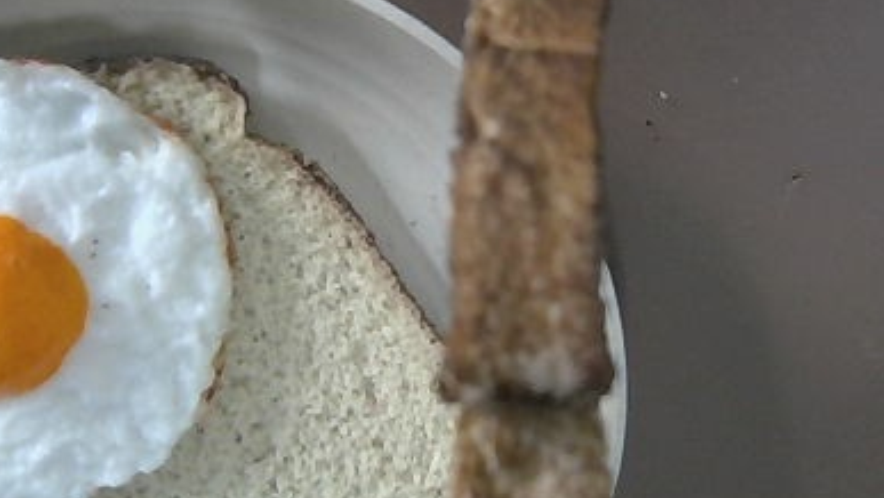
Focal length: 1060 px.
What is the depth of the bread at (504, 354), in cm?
11.1
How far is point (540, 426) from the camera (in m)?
0.109
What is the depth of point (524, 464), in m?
0.108
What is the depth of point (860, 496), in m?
0.287
